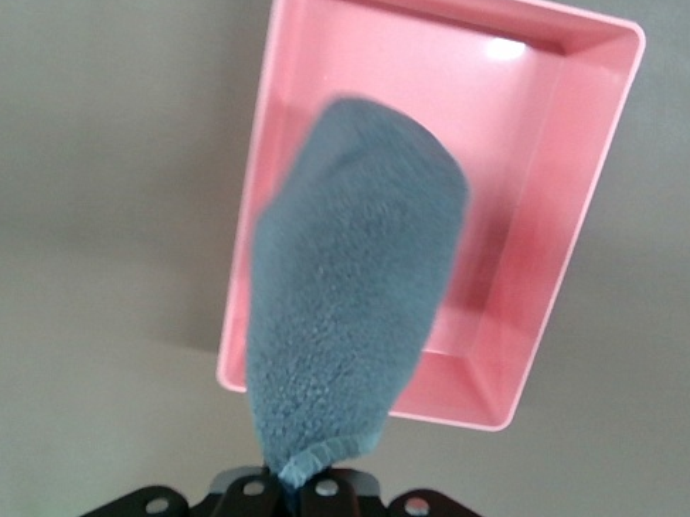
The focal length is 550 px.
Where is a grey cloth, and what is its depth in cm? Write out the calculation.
Location: (357, 237)
Endpoints: (253, 267), (429, 331)
Size in the image = √((429 - 253)² + (331 - 267)²) = 187 px
Actual size ≈ 5.3 cm
Distance = focal length · actual size / size in the image = 550 · 5.3 / 187 = 15.6 cm
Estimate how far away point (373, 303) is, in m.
0.151
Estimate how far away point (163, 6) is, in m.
0.434
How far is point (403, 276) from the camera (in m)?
0.159
